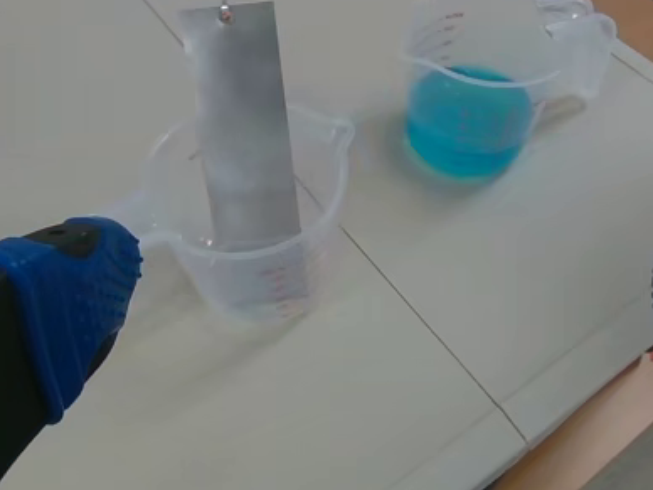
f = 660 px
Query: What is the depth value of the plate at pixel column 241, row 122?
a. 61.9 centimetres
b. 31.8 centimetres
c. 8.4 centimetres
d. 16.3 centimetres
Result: b
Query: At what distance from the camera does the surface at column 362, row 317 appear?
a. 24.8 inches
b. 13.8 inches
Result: b
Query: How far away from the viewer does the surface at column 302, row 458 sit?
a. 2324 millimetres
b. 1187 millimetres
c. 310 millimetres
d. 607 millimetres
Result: c
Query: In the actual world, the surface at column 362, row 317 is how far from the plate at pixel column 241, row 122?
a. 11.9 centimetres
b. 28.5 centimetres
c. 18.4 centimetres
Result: a
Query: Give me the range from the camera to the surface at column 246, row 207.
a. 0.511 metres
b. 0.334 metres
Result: b
